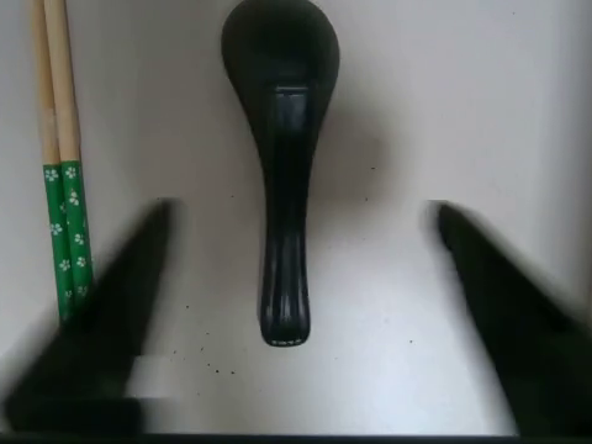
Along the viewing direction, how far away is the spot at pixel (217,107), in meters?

0.192

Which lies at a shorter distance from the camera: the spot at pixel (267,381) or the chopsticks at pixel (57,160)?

chopsticks at pixel (57,160)

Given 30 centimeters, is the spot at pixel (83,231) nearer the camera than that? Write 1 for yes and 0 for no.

1

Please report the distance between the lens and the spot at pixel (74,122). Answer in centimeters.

18.1

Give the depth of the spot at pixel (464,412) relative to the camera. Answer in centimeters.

23.0

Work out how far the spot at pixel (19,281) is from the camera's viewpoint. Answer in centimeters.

19.1

